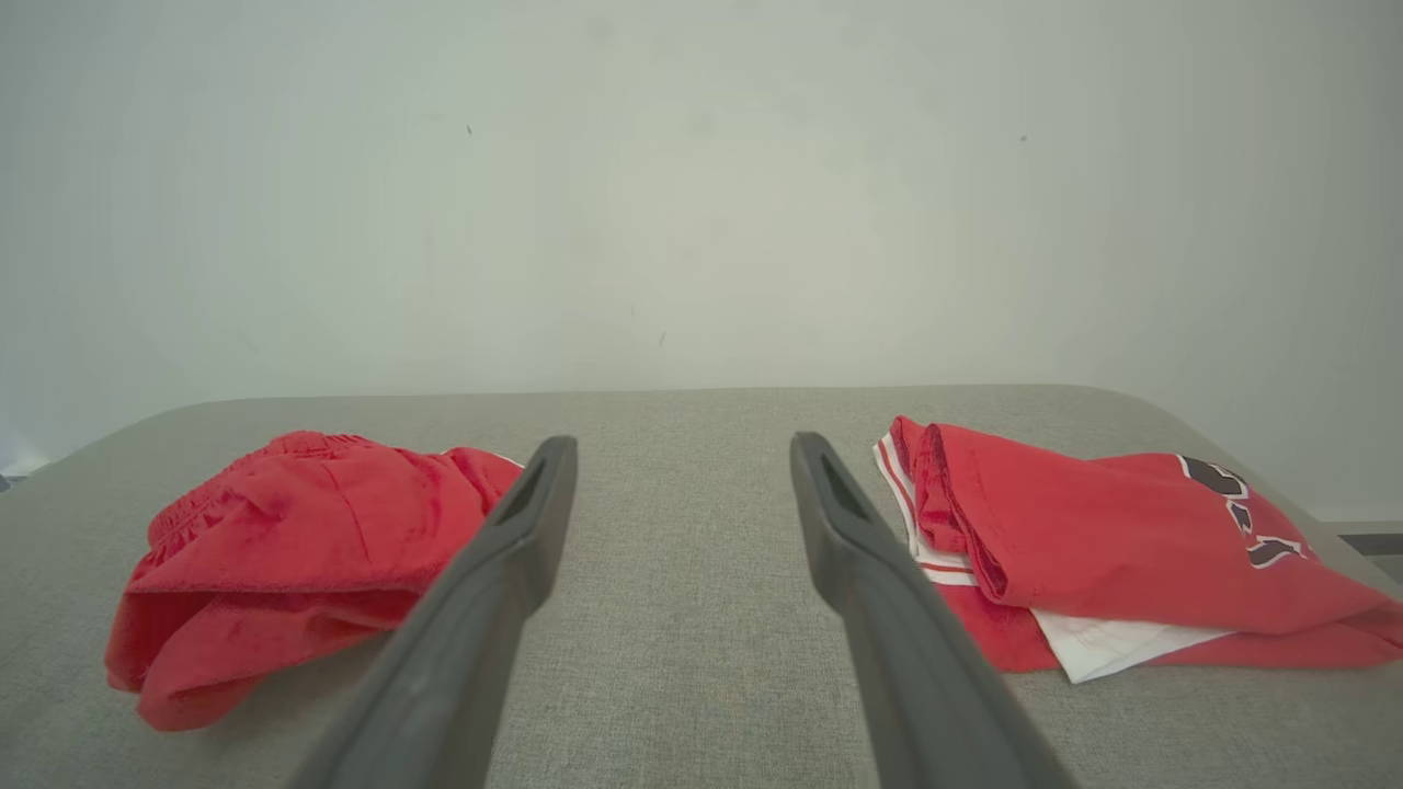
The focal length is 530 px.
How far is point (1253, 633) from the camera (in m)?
0.225
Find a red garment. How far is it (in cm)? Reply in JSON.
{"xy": [304, 546], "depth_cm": 21.7}
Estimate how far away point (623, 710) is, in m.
0.228
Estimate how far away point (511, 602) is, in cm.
7.7
